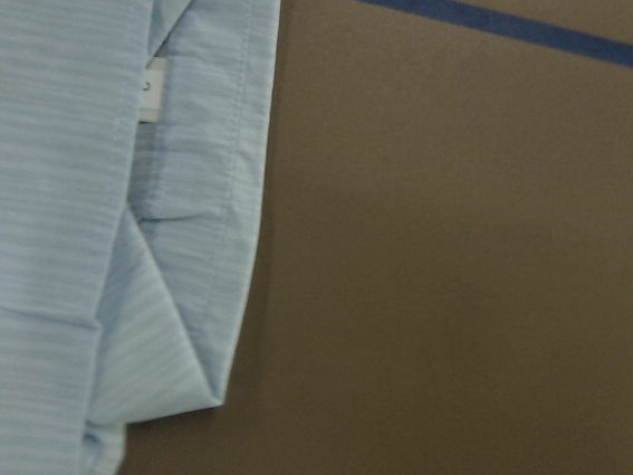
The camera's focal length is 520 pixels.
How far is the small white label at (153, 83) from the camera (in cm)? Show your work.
Actual span ≈ 2.6 cm
Opposite edges: (149, 123), (157, 57)
Apparent span = √((157 − 149)² + (123 − 57)²) = 66 px
Depth = focal length × actual span ÷ apparent span = 520 × 2.6 ÷ 66 = 20.5 cm
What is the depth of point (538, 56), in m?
0.219
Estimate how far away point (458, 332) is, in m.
0.205
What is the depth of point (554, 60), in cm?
21.9
